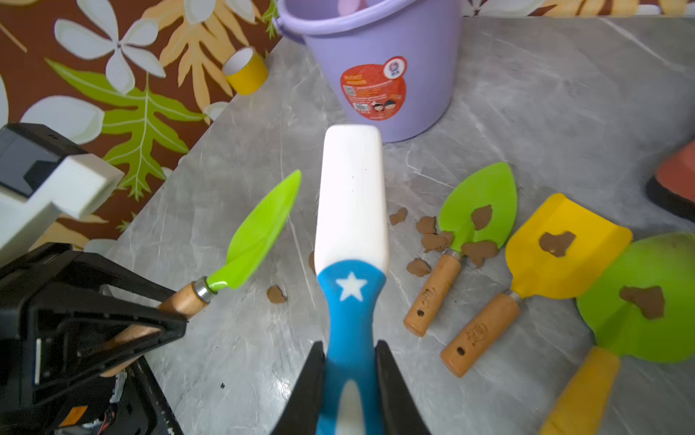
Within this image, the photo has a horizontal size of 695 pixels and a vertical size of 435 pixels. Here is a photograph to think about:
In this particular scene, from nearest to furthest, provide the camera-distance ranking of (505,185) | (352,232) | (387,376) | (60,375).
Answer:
(387,376) < (352,232) < (60,375) < (505,185)

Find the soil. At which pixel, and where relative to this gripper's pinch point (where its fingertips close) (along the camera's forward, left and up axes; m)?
(426, 225), offset (0.199, -0.096, 0.041)

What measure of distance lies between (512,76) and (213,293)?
1.445ft

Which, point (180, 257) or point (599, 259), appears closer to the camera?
point (599, 259)

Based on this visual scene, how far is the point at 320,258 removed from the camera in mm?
107

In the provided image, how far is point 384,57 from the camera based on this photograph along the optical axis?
9.44 inches

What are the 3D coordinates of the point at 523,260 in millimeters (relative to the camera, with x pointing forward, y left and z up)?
(242, -176, -40)

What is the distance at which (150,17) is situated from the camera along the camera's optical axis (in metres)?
0.462

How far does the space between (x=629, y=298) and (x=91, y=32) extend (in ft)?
2.582

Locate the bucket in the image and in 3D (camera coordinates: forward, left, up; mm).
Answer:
(424, 57), at (250, -81, 153)

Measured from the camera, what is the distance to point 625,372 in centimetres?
19.1

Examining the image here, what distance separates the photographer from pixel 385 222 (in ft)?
0.385

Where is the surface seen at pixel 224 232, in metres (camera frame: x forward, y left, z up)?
(0.407, 0.203, -0.024)

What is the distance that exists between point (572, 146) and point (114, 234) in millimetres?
818

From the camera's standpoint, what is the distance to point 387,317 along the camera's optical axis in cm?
26.8

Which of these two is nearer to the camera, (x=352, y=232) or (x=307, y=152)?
(x=352, y=232)

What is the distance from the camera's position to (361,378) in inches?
2.99

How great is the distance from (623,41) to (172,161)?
0.810 meters

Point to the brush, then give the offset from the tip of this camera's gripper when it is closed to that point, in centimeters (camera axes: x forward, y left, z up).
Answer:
(352, 196), offset (2.7, -0.2, 6.0)

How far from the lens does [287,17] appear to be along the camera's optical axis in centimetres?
24.3
